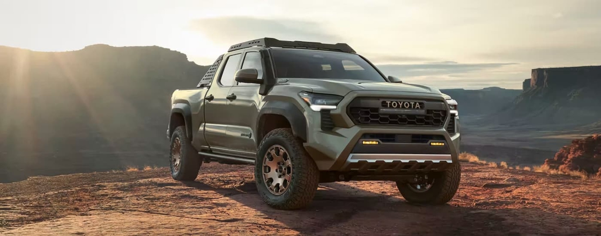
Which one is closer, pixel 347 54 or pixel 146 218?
pixel 146 218

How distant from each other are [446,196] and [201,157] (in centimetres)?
432

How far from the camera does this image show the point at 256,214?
22.8 ft

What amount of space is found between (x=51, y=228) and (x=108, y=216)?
31.0 inches

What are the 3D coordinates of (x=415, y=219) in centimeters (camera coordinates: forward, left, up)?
(677, -126, -111)

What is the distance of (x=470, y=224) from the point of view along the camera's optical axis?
256 inches

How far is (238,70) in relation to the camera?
8742mm

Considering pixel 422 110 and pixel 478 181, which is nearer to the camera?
pixel 422 110

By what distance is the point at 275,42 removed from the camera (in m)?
8.61

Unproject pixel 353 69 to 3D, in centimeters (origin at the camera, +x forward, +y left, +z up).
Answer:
(847, -72, 67)

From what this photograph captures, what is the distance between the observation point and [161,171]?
1323 centimetres

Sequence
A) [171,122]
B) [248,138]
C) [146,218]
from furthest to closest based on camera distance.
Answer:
1. [171,122]
2. [248,138]
3. [146,218]

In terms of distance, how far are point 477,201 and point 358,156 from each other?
9.06 feet

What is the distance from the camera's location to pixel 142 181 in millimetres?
10523

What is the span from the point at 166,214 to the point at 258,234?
5.37 ft

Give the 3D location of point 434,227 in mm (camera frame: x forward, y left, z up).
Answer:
(6324, -1377, -1120)

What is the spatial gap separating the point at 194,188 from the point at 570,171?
35.2ft

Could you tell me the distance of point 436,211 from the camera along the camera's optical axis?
24.2ft

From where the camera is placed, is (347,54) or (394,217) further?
(347,54)

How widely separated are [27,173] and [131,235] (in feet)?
257

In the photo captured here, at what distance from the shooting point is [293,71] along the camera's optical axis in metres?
7.98

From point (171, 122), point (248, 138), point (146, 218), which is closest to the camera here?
point (146, 218)

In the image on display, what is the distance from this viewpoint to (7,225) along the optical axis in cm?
646
